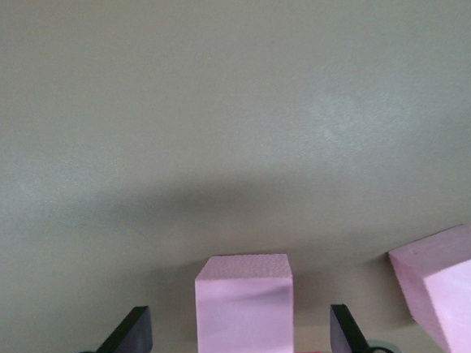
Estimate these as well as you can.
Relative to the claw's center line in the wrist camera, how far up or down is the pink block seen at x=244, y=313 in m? 0.015 down
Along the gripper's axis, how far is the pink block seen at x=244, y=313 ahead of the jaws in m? 0.026
